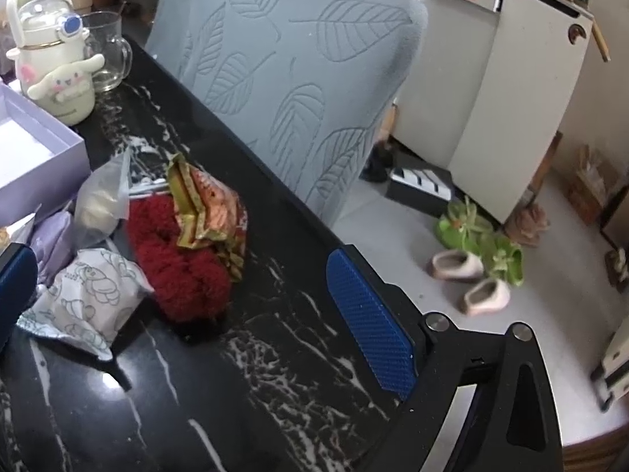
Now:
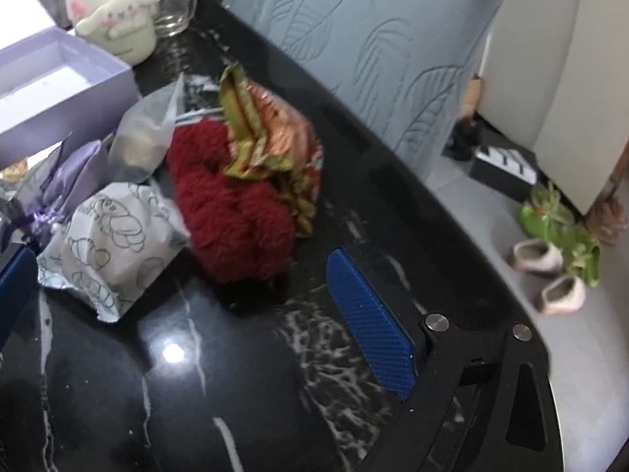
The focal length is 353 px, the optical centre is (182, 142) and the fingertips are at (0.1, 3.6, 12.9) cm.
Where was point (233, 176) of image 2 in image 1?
[185, 247]
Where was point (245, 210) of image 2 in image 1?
[195, 272]
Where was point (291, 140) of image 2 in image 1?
[225, 217]
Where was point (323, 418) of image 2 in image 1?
[267, 412]
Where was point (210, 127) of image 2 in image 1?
[160, 203]
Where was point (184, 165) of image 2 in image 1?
[141, 234]
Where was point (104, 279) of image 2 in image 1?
[95, 328]
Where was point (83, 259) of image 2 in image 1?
[78, 316]
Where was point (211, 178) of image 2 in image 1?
[165, 246]
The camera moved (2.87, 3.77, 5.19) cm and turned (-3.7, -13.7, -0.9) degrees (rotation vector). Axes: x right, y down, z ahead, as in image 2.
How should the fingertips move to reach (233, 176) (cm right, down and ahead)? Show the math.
Match in image 1: (185, 247)
Lens distortion: too large to triangulate
Depth by eye: about 17.3 cm
Right of the camera = (x - centre x) * depth / focal length = (233 - 182) * 17.3 / 353 = 2.5 cm
Down from the camera = (y - centre y) * depth / focal length = (176 - 142) * 17.3 / 353 = 1.7 cm
From the fingertips = (right, down, depth) - fingertips = (2.5, 1.7, 17.3) - (0.1, 3.6, 12.9) = (2.4, -1.9, 4.4) cm
Between the fingers? no
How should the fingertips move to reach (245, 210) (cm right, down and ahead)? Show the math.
Match in image 1: (195, 272)
Lens distortion: too large to triangulate
Depth by eye: about 15.9 cm
Right of the camera: about 2.9 cm
Down from the camera: about 3.2 cm
From the fingertips = (right, down, depth) - fingertips = (2.9, 3.2, 15.9) - (0.1, 3.6, 12.9) = (2.8, -0.4, 3.0) cm
Between the fingers? no
